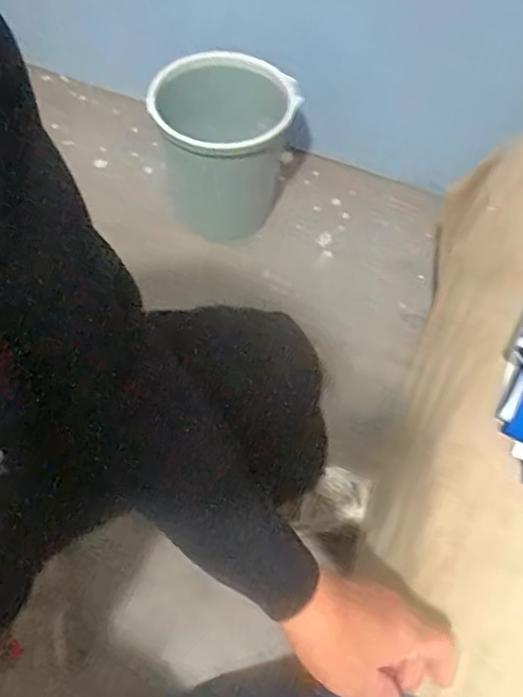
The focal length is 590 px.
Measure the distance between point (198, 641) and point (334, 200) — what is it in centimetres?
78.1

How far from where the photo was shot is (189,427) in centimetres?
42.9

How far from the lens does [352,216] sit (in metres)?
1.091

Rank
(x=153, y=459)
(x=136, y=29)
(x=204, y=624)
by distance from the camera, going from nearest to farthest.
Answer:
(x=153, y=459), (x=204, y=624), (x=136, y=29)

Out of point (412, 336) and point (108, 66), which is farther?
point (108, 66)

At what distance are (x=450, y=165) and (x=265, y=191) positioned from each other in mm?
342

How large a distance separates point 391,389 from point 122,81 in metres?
1.000

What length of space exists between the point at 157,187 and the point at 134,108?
0.179 metres

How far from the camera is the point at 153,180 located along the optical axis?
1.167 meters

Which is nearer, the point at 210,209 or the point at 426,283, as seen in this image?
the point at 426,283

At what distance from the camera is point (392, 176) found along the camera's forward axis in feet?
3.915

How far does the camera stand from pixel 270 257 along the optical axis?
3.534 feet

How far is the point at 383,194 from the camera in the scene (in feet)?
3.573

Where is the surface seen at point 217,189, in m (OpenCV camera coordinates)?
(-0.085, -0.306, 1.144)

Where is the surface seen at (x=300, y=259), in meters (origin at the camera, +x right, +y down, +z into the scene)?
(0.071, -0.161, 1.069)

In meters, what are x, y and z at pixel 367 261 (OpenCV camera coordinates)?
(0.186, -0.152, 1.040)

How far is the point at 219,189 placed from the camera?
114.4 centimetres

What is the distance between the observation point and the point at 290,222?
110.1 centimetres

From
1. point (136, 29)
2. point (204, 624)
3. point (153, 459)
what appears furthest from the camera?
point (136, 29)

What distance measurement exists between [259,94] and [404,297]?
0.418 m

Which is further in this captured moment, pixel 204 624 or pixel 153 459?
pixel 204 624

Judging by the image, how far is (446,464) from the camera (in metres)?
0.561

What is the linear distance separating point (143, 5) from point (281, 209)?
1.739 feet
